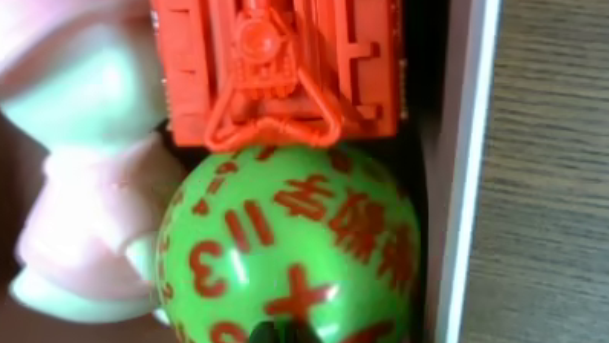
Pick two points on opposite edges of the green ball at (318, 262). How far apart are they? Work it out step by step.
True size ≈ 5.8 cm
Endpoints: (156, 257), (418, 266)
Apparent size = sqrt((418 - 156)^2 + (266 - 257)^2) = 262 px
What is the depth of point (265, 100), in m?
0.088
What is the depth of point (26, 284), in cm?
13.9
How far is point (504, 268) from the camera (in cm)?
16.7
